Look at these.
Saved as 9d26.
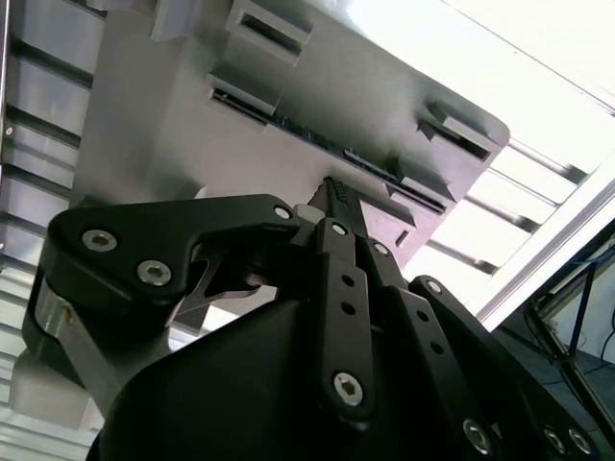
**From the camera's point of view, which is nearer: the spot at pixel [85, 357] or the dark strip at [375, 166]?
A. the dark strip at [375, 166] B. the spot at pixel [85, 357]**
B

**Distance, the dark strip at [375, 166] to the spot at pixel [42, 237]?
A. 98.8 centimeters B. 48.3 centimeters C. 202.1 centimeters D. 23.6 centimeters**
D

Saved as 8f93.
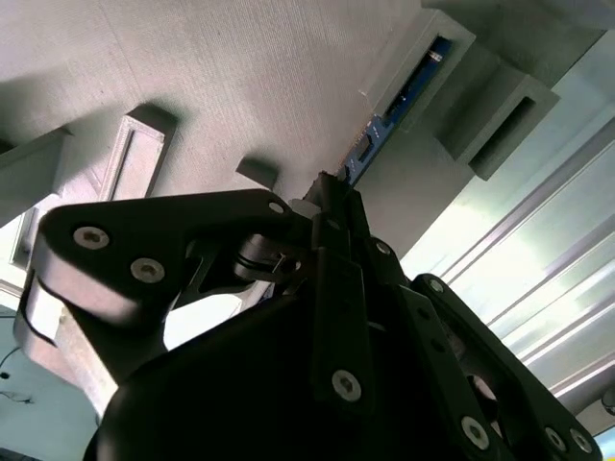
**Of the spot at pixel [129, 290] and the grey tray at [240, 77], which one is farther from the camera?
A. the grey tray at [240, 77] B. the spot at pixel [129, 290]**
A

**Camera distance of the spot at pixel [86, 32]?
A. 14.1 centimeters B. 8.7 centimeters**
A

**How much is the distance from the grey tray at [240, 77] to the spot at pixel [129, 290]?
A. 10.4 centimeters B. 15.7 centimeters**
A

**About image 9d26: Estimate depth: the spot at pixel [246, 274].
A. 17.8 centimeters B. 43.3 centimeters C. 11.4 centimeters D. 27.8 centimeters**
C

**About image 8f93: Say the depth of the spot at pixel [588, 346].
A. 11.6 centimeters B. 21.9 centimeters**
B

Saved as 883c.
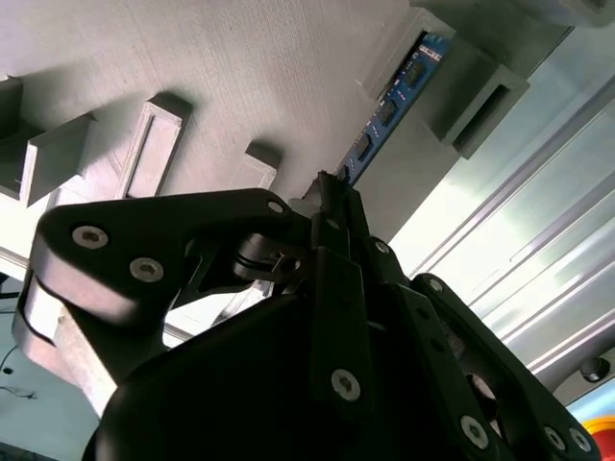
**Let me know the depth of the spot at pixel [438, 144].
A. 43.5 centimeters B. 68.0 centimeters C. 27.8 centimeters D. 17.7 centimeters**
D

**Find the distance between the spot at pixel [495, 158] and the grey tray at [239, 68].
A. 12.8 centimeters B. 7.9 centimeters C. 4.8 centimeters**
A

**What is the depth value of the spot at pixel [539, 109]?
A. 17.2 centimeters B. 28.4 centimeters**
A

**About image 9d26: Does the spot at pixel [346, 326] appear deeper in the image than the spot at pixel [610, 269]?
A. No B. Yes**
A

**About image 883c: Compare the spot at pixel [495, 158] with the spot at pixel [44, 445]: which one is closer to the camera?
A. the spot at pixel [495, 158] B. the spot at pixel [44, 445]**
A

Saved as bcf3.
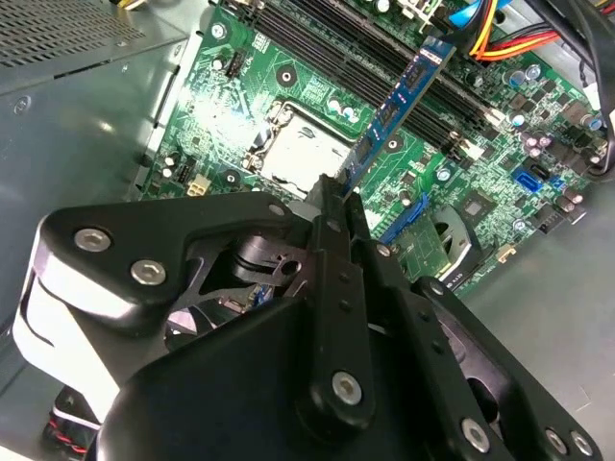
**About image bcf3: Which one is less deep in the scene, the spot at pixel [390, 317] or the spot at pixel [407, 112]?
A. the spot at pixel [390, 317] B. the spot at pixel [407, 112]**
A

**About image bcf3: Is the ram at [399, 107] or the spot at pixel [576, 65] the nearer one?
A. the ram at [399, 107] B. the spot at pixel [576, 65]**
A

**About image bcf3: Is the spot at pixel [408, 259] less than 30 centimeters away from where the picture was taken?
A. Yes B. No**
A

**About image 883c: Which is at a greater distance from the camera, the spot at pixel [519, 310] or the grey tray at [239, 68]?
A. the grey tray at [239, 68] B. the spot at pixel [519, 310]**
B

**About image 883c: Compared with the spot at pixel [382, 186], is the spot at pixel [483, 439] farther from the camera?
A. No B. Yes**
A

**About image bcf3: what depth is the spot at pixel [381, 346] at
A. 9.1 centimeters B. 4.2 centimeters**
A

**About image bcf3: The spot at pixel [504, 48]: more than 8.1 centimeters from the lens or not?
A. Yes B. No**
A

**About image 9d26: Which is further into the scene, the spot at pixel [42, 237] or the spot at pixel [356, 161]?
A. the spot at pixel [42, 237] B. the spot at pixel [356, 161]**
A

